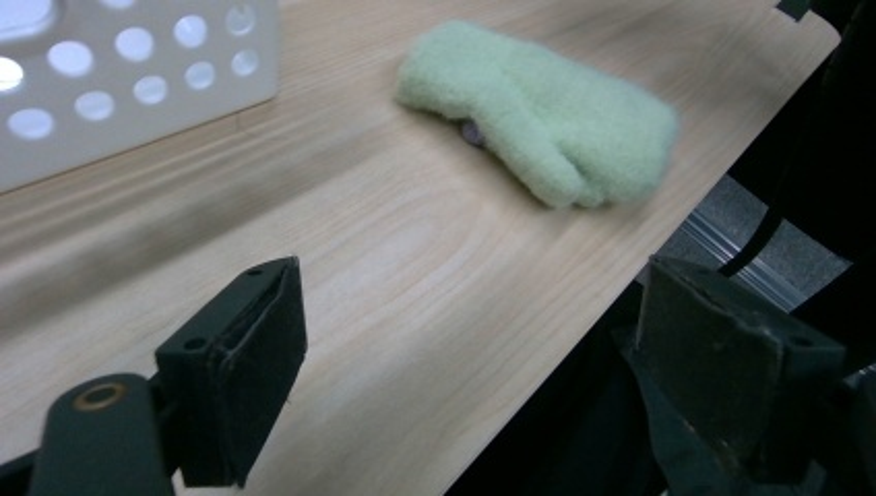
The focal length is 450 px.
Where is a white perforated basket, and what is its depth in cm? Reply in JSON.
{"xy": [127, 69], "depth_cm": 12.2}
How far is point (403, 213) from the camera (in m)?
0.16
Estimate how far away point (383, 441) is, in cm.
11.7
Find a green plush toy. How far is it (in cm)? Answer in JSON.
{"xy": [575, 129], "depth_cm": 17.2}
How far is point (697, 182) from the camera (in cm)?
20.9
